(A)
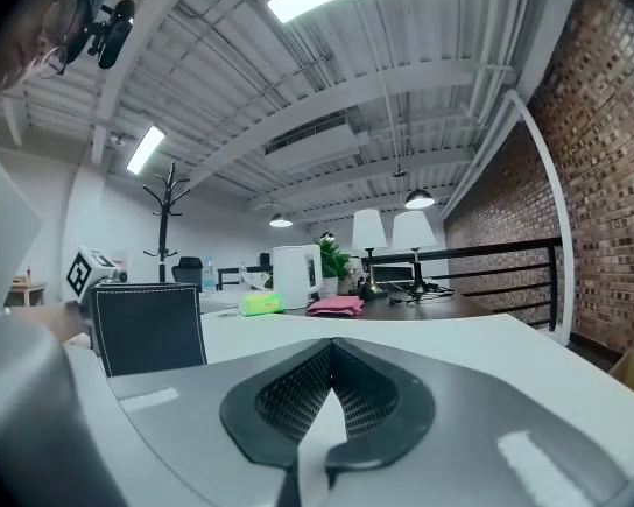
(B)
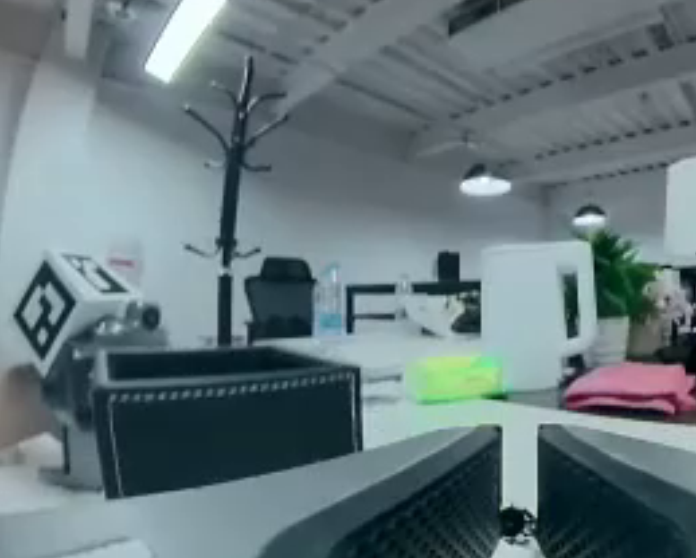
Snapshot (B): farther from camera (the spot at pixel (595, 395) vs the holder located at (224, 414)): spot at pixel (595, 395)
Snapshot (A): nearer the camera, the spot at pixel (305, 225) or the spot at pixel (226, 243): spot at pixel (226, 243)
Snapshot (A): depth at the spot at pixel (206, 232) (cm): 360
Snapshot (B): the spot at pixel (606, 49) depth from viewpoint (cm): 265
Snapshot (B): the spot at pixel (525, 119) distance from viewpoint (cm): 370
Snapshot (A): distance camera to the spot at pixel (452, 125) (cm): 201
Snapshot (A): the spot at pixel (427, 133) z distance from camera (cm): 221
